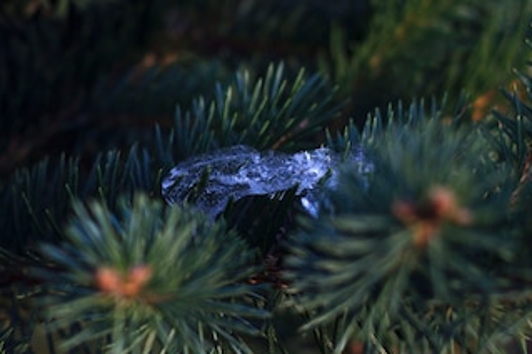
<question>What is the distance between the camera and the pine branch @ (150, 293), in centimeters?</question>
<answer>28.4 cm from the camera.</answer>
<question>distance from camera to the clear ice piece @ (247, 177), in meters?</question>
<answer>Somewhere near 0.332 m.</answer>
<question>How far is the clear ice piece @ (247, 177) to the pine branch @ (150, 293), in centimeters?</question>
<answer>About 5.5 cm.</answer>
